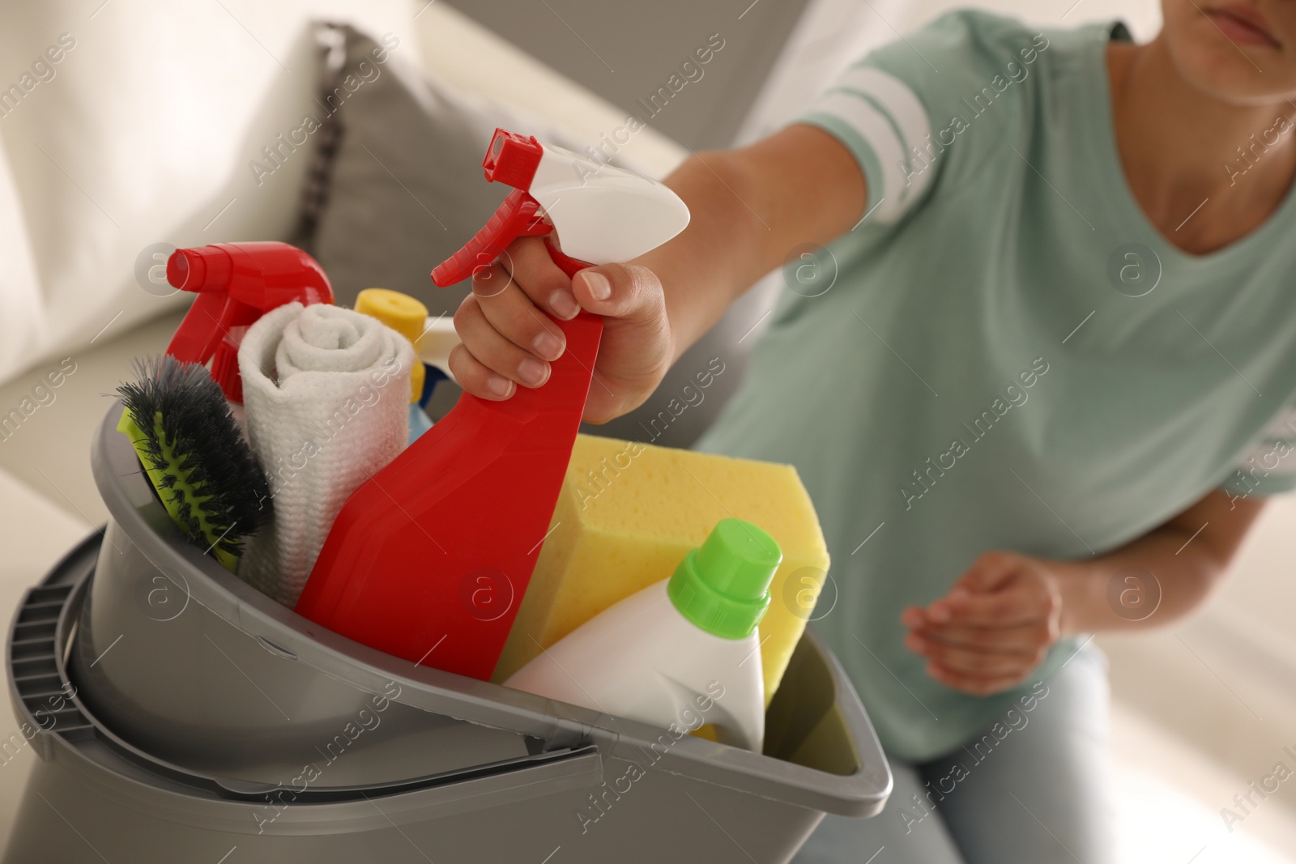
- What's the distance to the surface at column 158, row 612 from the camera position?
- 49 centimeters.
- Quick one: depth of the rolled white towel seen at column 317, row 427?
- 49 centimeters.
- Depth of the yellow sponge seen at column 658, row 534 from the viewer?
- 59 centimeters.
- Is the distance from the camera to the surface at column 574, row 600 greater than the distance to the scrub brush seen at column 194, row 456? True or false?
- True.
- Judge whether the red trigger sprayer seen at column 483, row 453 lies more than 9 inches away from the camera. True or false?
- True.
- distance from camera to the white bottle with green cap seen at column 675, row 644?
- 54 centimeters.
